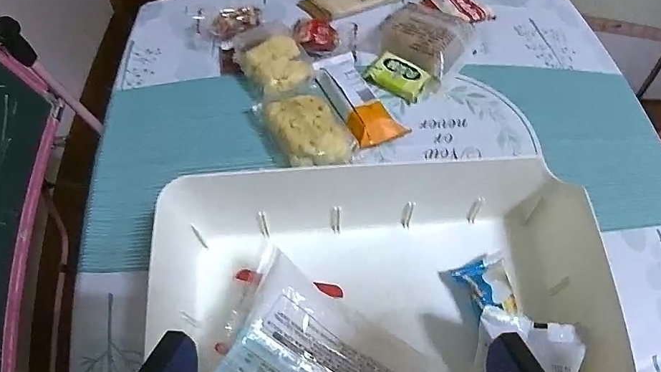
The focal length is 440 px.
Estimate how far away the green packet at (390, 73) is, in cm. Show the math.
Physical size ≈ 6.7 cm
Endpoints: (370, 63), (427, 91)
Size in the image = √((427 - 370)² + (91 - 63)²) = 64 px
Distance from the camera = focal length · physical size / size in the image = 440 · 6.7 / 64 = 46.1 cm
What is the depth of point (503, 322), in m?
0.283
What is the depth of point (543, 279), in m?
0.344
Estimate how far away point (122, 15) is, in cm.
148.3
